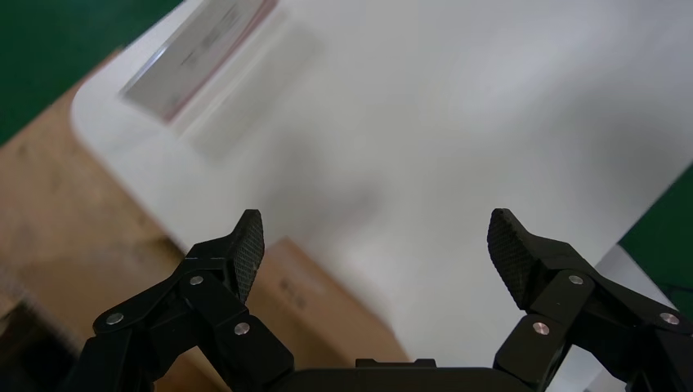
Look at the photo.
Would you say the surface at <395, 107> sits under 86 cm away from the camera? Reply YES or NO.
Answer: YES.
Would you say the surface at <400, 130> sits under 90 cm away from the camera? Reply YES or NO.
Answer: YES.
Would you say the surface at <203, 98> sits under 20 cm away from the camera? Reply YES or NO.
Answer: NO.
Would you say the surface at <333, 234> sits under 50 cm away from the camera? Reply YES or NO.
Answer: YES.
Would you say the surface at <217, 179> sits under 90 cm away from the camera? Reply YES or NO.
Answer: YES.
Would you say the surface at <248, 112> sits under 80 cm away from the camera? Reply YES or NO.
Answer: YES.
